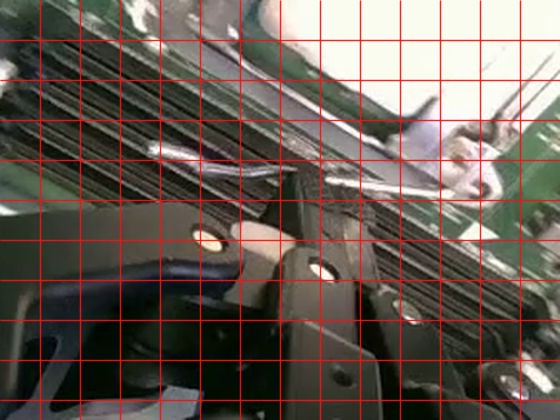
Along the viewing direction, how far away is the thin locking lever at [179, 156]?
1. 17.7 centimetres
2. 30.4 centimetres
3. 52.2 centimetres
1
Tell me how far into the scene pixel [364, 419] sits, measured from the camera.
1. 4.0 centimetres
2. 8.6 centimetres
2
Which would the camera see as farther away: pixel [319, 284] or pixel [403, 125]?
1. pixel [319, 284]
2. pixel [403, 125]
2
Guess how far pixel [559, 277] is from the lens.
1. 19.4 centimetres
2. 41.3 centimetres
1
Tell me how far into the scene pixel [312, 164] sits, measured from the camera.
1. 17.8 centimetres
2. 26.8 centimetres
1
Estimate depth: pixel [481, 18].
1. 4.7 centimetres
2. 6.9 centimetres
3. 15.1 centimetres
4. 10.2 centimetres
3
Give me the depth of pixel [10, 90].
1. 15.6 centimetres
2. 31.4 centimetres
1
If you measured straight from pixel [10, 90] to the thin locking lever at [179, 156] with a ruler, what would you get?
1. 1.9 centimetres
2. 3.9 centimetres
2
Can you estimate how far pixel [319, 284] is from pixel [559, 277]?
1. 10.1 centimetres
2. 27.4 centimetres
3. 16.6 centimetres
1
